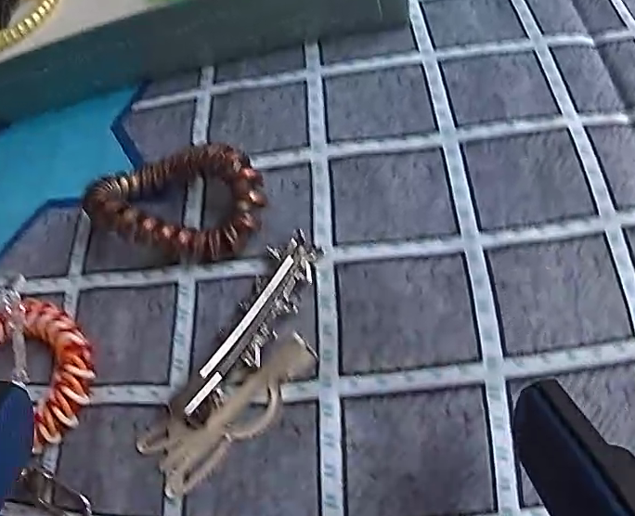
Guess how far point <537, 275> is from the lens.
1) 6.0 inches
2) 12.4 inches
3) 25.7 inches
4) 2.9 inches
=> 1
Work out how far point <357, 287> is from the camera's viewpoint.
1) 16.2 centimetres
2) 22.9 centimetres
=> 1
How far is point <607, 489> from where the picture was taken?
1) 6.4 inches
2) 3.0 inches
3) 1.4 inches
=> 2
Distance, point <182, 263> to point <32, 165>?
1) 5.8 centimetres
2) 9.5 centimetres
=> 2
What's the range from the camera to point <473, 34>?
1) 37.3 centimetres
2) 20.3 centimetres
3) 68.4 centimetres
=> 2
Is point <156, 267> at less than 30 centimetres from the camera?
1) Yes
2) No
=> 1
